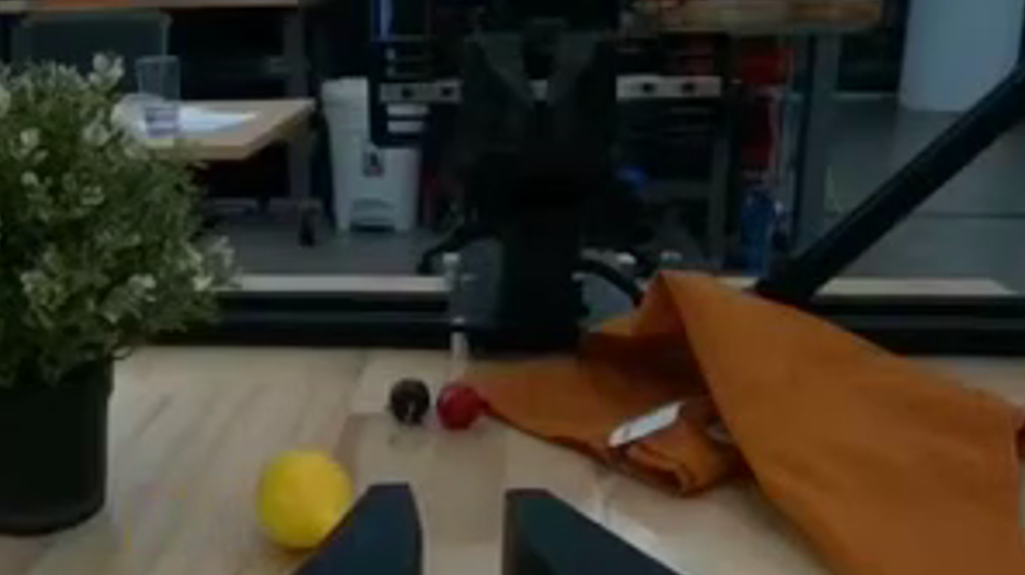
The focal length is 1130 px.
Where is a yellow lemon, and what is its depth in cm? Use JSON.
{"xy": [302, 500], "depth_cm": 49.4}
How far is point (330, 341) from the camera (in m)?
0.793
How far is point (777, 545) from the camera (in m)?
0.505
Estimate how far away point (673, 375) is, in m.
0.652
